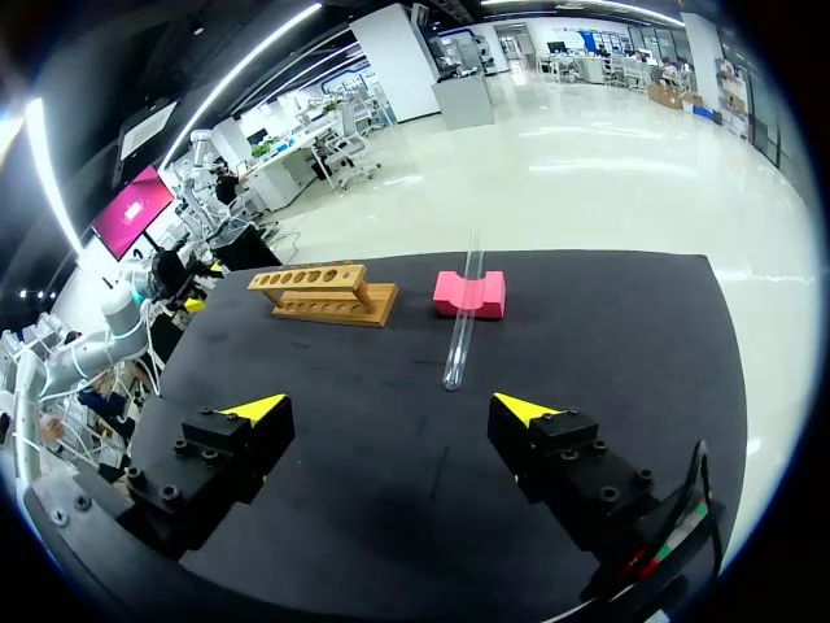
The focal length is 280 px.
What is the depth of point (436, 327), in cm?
33.6
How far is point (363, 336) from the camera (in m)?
0.37
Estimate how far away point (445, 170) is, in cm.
241.1
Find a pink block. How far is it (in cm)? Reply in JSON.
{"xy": [485, 292], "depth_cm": 29.5}
